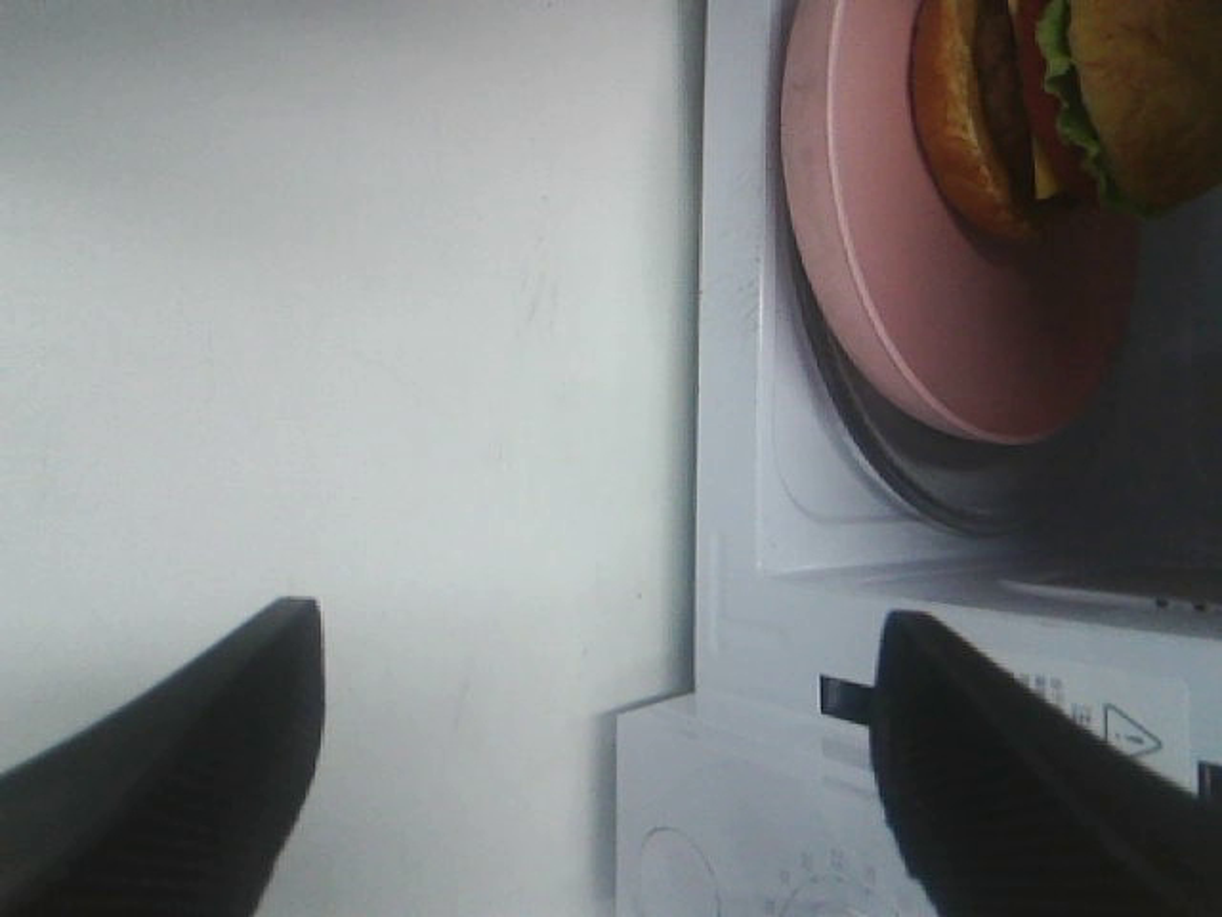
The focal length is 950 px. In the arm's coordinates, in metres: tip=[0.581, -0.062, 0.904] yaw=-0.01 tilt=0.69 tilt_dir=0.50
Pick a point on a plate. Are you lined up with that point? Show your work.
Plate: at (936, 287)
Going straight down, the gripper lands at: (238, 518)
Error right in the picture ≈ 0.225 m
Error up in the picture ≈ 0.071 m
Picture right, in the arm's axes = (cos(yaw), sin(yaw)) = (cos(-0.01), sin(-0.01)) = (1.000, -0.010)
Picture up, in the arm's axes = (-sin(yaw), cos(yaw)) = (0.010, 1.000)
Move = error right * picture right + error up * picture up = 0.225 * (1.000, -0.010) + 0.071 * (0.010, 1.000) = (0.226, 0.069) m
Goal = tip + move = (0.581, -0.062) + (0.226, 0.069) = (0.807, 0.007) m
Length of the move = sqrt(0.226^2 + 0.069^2) = 0.236 m
Lined up (within 0.02 m)? 0.236 >= 0.02, so no
